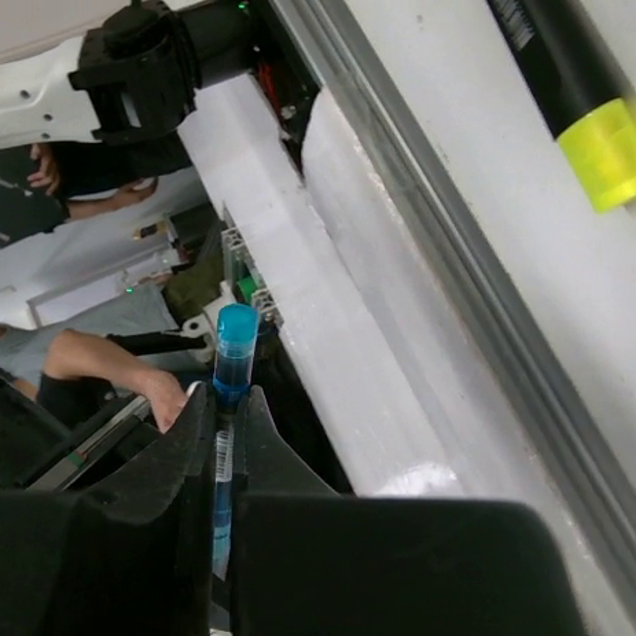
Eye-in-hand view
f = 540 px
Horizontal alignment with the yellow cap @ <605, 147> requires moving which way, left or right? right
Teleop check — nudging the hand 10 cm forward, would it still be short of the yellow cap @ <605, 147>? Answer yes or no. no
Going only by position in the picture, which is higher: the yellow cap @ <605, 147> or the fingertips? the yellow cap @ <605, 147>
